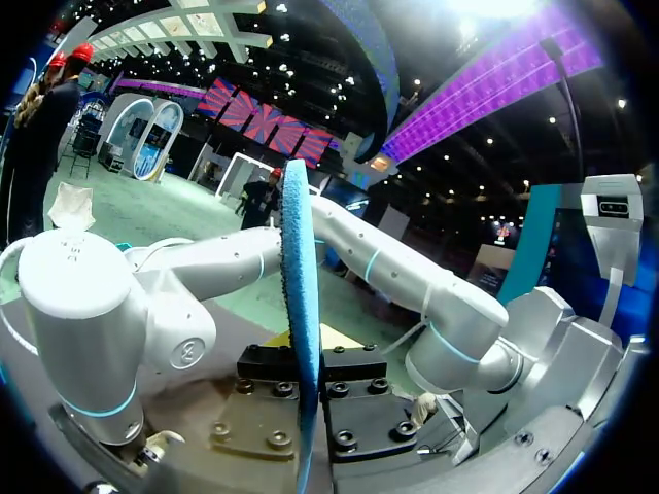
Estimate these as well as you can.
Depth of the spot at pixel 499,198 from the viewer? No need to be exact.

The camera is separated from the spot at pixel 499,198 by 473cm.

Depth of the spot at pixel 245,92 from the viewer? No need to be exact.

The camera is separated from the spot at pixel 245,92 by 569cm.

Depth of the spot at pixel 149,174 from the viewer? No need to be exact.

The camera is separated from the spot at pixel 149,174 by 465cm.

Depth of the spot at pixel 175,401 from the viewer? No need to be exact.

The camera is separated from the spot at pixel 175,401 by 33cm.

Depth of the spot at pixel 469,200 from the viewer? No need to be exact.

The camera is separated from the spot at pixel 469,200 by 586cm.

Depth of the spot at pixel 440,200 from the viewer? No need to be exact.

The camera is separated from the spot at pixel 440,200 by 615cm.

